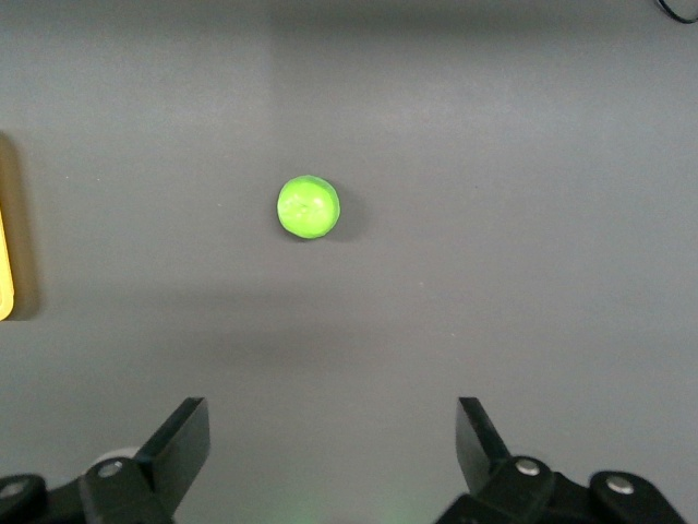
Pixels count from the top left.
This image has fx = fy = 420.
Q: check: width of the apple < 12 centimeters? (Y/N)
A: Y.
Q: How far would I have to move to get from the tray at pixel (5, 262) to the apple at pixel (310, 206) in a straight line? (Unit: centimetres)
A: 43 centimeters.
